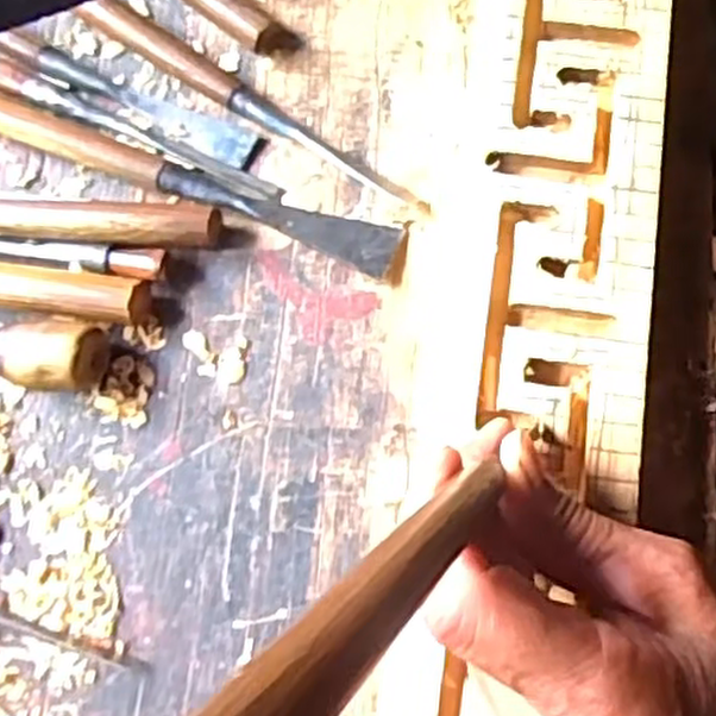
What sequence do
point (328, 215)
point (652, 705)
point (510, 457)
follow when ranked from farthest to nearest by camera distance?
point (328, 215) → point (510, 457) → point (652, 705)

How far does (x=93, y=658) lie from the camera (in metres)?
0.373

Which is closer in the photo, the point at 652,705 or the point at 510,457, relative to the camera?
the point at 652,705

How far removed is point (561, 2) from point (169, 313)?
21.4 cm

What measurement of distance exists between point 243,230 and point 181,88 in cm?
7.4

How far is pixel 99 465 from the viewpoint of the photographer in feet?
1.257

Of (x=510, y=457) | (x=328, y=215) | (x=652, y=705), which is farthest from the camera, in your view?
(x=328, y=215)

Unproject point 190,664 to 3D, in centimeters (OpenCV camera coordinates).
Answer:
(-6.1, 11.3, 36.8)

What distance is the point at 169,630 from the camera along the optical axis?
37.1 centimetres

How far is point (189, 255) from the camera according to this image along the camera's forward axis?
1.272 feet

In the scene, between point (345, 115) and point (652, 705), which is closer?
point (652, 705)

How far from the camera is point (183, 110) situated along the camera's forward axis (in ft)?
1.285

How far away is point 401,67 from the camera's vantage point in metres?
0.382

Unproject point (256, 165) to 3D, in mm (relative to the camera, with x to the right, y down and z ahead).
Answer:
(-45, -87, 386)

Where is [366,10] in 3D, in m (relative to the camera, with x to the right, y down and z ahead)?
(0.003, -0.163, 0.388)

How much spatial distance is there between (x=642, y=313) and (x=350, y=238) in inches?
4.96

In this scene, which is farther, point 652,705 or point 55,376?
point 55,376

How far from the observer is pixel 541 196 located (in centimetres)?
33.2

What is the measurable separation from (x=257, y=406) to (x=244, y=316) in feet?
0.125

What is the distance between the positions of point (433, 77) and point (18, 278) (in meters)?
0.196

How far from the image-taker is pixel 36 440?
0.390 meters

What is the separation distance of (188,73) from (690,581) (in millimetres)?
290

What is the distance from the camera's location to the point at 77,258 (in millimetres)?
387
